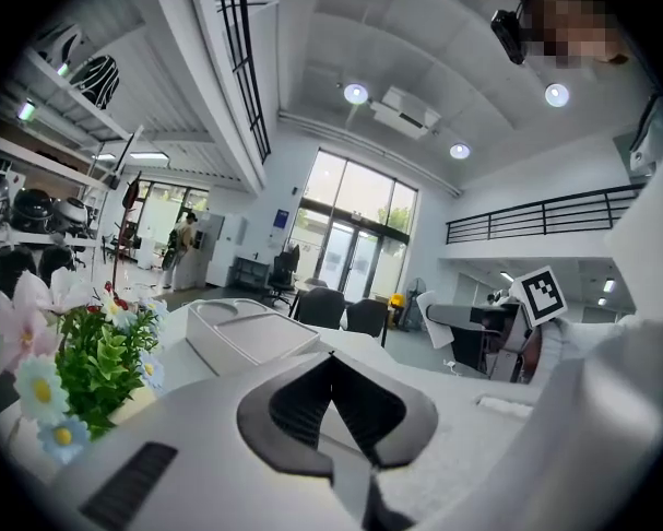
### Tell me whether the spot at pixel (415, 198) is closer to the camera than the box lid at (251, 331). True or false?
false

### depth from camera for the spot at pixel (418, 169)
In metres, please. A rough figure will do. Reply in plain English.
The spot at pixel (418, 169) lies at roughly 4.34 metres from the camera.

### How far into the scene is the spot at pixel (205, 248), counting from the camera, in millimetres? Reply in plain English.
The spot at pixel (205, 248) lies at roughly 3228 millimetres from the camera.

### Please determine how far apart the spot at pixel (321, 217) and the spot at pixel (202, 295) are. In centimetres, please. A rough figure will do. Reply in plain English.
The straight-line distance between the spot at pixel (321, 217) and the spot at pixel (202, 295) is 335 centimetres.

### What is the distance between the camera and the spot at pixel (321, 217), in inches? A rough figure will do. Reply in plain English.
From where the picture was taken, the spot at pixel (321, 217) is about 173 inches away.

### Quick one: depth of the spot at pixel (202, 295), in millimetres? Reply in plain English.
The spot at pixel (202, 295) has a depth from the camera of 2615 millimetres.

